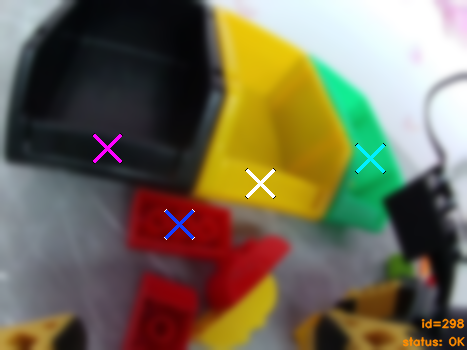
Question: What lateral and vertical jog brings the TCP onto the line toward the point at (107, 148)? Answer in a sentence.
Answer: Relative to where the gripper currently aims, the point at (107, 148) lies 5.5 centimeters left and 4.4 centimeters up.

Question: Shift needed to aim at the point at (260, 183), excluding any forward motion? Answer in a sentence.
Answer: To center the point at (260, 183) on the tool axis, the gripper moves 3.8 centimeters right and 1.1 centimeters up.

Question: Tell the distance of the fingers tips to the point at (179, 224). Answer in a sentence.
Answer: The gap between the jaw tips and the point at (179, 224) is about 8.6 centimeters.

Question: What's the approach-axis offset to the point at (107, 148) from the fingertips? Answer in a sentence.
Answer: Only counting the approach direction, the point at (107, 148) is forward of the fingertip plane by 8.2 centimeters.

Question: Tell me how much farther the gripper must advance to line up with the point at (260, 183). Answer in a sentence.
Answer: The along-axis distance from the fingertips to the point at (260, 183) works out to 10.8 centimeters.

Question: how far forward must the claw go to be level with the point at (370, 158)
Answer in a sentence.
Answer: Looking down the gripper's axis, the fingertips are behind the point at (370, 158) by 21.6 centimeters.

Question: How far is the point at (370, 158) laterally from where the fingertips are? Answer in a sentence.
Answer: The arm's lateral step to align the jaws with the point at (370, 158) is 20.8 centimeters right.

